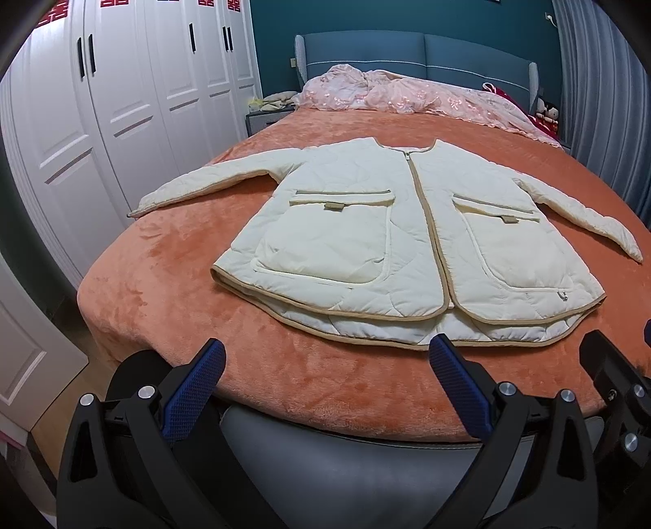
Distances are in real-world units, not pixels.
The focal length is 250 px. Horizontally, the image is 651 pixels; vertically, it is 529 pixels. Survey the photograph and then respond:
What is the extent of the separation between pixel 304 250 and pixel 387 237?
11.2cm

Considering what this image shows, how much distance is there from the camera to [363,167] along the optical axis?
51.2 cm

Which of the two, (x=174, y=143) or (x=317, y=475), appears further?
(x=174, y=143)

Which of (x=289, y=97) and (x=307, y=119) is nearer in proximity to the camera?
(x=307, y=119)

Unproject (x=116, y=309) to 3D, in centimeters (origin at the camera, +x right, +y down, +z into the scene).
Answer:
(-32.4, 6.8, 28.4)

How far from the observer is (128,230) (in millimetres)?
460

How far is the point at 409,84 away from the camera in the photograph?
1.162 meters

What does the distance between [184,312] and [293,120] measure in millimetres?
1075

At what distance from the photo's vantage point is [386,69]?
132.6cm

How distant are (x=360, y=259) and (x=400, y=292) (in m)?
0.064

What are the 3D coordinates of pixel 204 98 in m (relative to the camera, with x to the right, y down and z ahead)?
(-0.771, -1.079, 1.207)

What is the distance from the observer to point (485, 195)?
39.8cm

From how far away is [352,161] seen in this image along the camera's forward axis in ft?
1.747

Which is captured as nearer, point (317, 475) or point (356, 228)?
point (317, 475)

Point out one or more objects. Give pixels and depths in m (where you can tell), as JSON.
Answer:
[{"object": "blue headboard", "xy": [406, 52]}, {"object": "pink bedspread", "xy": [406, 97], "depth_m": 1.129}, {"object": "orange bed cover", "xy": [163, 285], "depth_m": 0.317}, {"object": "cream quilted jacket", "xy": [377, 236], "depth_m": 0.328}]

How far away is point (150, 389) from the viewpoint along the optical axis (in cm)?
6.2

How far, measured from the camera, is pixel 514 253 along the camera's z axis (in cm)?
27.3

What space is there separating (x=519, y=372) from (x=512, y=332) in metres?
0.047
